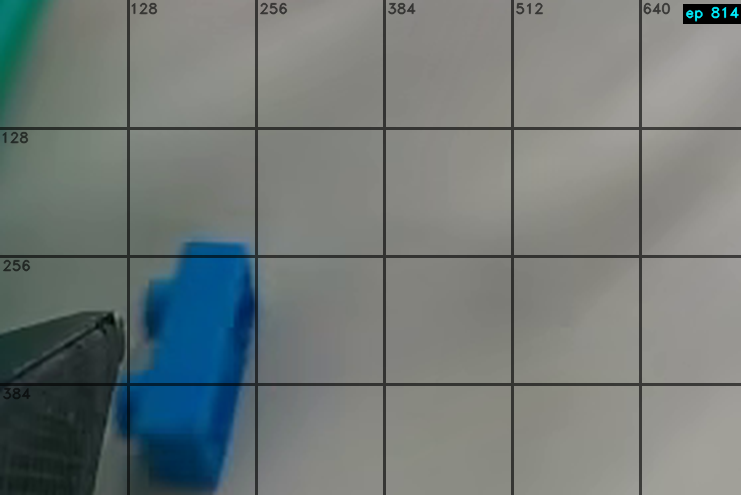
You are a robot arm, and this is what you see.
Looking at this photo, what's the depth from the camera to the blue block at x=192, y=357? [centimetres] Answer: 14.6 cm.
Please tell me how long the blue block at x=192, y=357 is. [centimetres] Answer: 3.7 cm.
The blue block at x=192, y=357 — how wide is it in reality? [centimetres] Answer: 1.5 cm.
